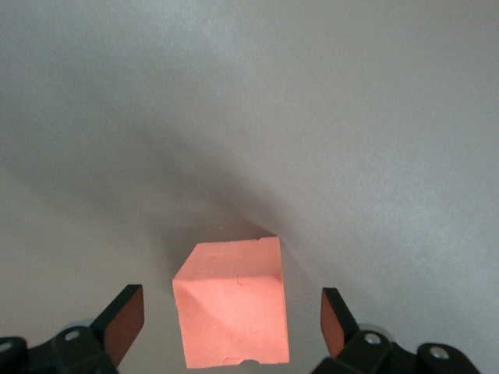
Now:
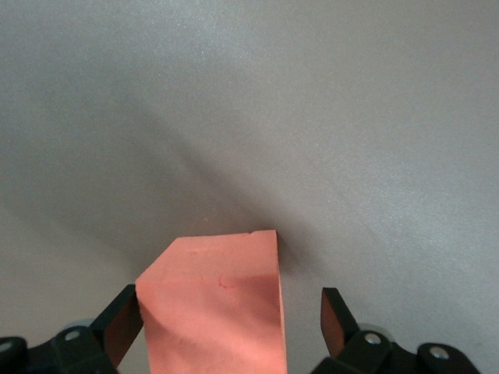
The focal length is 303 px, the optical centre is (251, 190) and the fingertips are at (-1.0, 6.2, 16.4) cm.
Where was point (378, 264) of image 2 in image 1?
[364, 264]
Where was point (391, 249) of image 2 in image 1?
[373, 252]
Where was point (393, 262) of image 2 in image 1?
[375, 263]
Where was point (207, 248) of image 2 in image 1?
[224, 253]
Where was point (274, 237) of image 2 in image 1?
[277, 242]
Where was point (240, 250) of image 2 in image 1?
[251, 254]
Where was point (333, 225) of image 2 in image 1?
[325, 232]
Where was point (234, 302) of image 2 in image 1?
[249, 296]
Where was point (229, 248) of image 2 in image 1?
[242, 252]
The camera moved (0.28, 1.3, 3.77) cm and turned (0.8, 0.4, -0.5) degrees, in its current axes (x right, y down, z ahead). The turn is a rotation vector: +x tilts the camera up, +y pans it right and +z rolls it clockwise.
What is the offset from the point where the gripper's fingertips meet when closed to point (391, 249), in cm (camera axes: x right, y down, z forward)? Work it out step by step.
Same point in image 1: (373, 252)
Lens distortion: small
Corrected for the turn = (373, 252) rotated by (-0.8, -0.4, 0.5) degrees = (370, 257)
Disparity in x = 370 - 391 = -21 px
Pixels from centre = 370 - 251 = 119 px
Depth = (focal length · move right - pixels from centre · move ahead) / disparity = (303 · 0.28 - 119 · 3.77) / (-21) = (84.84 - 448.63) / (-21) = -363.79 / (-21) = 17.3 cm
Right of the camera = (x - centre x) · depth / focal length = (391 - 251) · 17.3 / 303 = 8.0 cm
Down from the camera = (y - centre y) · depth / focal length = (249 - 190) · 17.3 / 303 = 3.4 cm
From the fingertips = (right, down, depth) - fingertips = (8.0, 3.4, 17.3) - (-1.0, 6.2, 16.4) = (9.0, -2.8, 0.9) cm
If I closed now, would that point be between the fingertips? no
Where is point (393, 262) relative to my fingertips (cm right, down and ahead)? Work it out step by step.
Same point in image 1: (375, 263)
Lens distortion: small
Corrected for the turn = (375, 263) rotated by (-0.8, -0.4, 0.5) degrees = (372, 268)
Disparity in x = 372 - 393 = -21 px
Pixels from centre = 372 - 251 = 121 px
Depth = (focal length · move right - pixels from centre · move ahead) / disparity = (303 · 0.28 - 121 · 3.77) / (-21) = (84.84 - 456.17) / (-21) = -371.33 / (-21) = 17.7 cm
Right of the camera = (x - centre x) · depth / focal length = (393 - 251) · 17.7 / 303 = 8.3 cm
Down from the camera = (y - centre y) · depth / focal length = (262 - 190) · 17.7 / 303 = 4.2 cm
From the fingertips = (right, down, depth) - fingertips = (8.3, 4.2, 17.7) - (-1.0, 6.2, 16.4) = (9.3, -2.0, 1.3) cm
If I closed now, would that point be between the fingertips? no
